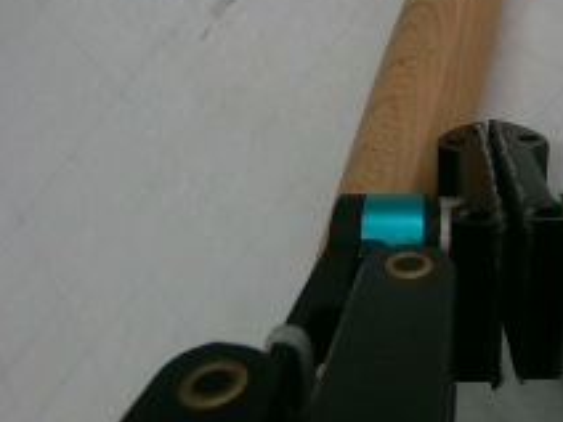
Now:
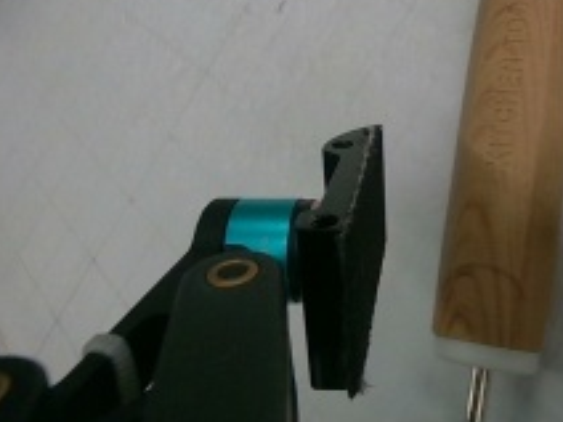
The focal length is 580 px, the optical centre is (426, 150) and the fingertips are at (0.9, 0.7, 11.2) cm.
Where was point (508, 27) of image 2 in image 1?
[396, 82]
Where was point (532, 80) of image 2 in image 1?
[409, 141]
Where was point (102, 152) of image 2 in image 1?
[3, 164]
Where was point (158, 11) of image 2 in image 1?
[88, 25]
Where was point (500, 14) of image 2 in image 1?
[392, 68]
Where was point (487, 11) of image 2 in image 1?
[384, 63]
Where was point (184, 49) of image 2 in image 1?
[105, 66]
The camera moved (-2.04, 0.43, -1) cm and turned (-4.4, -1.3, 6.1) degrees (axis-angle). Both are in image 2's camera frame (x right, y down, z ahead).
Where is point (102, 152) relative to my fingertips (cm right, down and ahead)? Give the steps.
Match in image 1: (3, 164)
Lens distortion: small
Corrected for the turn = (3, 164) rotated by (4.4, 1.3, -6.1) degrees = (25, 163)
Shift in x = 25 - 102 = -77 px
Pixels from centre = 25 - 426 = -401 px
Depth = (focal length * move right - pixels from centre * move ahead) / shift = (580 * (-2.04) - (-401) * (-1)) / (-77) = (-1183.2 - 401) / (-77) = -1584.2 / (-77) = 20.6 cm
Right of the camera: about -11.7 cm
Down from the camera: about 0.1 cm
Offset = (right, down, depth) - fingertips = (-11.7, 0.1, 20.6) - (0.9, 0.7, 11.2) = (-12.6, -0.6, 9.4) cm
Between the fingers? no
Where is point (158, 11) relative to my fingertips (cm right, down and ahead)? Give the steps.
Match in image 1: (88, 25)
Lens distortion: small
Corrected for the turn = (88, 25) rotated by (4.4, 1.3, -6.1) degrees = (86, 16)
Shift in x = 86 - 158 = -72 px
Pixels from centre = 86 - 426 = -340 px
Depth = (focal length * move right - pixels from centre * move ahead) / shift = (580 * (-2.04) - (-340) * (-1)) / (-72) = (-1183.2 - 340) / (-72) = -1523.2 / (-72) = 21.2 cm
Right of the camera: about -9.9 cm
Down from the camera: about -5.1 cm
Offset = (right, down, depth) - fingertips = (-9.9, -5.1, 21.2) - (0.9, 0.7, 11.2) = (-10.8, -5.8, 10.0) cm
Between the fingers? no
